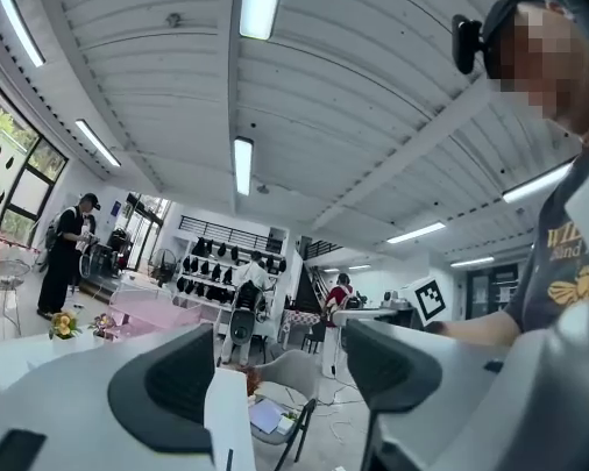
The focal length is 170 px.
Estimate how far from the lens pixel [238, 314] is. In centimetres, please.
204.7 centimetres
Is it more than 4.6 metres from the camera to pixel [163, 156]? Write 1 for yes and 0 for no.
0
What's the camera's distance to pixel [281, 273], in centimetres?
356.9 centimetres
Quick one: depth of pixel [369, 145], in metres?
1.840 metres
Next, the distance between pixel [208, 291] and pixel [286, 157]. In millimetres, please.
2599 millimetres
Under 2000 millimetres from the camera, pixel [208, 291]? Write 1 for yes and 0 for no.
0
